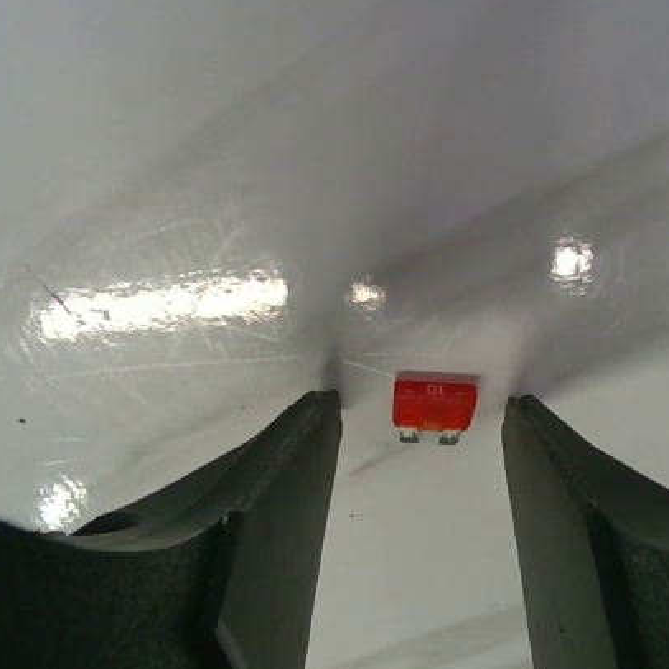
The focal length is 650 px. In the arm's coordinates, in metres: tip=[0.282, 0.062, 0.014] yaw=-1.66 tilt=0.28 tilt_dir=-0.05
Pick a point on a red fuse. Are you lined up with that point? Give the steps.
Red fuse: pixel (430, 402)
Where the gripper would land: (408, 407)
Gap right in the image ≈ 0.005 m
Gap up in the image ≈ 0.000 m
Image right, in the arm's axes = (cos(yaw), sin(yaw)) = (cos(-1.66), sin(-1.66)) = (-0.089, -0.996)
Image up, in the arm's axes = (-sin(yaw), cos(yaw)) = (0.996, -0.089)
Move = gap right * image right + gap up * image up = 0.005 * (-0.089, -0.996) + 0.000 * (0.996, -0.089) = (0.000, -0.005) m
Target = tip + move = (0.282, 0.062) + (0.000, -0.005) = (0.282, 0.057) m
Distance to move = sqrt(0.000^2 + (-0.005)^2) = 0.005 m
Lined up (within 0.02 m)? 0.005 < 0.02, so yes
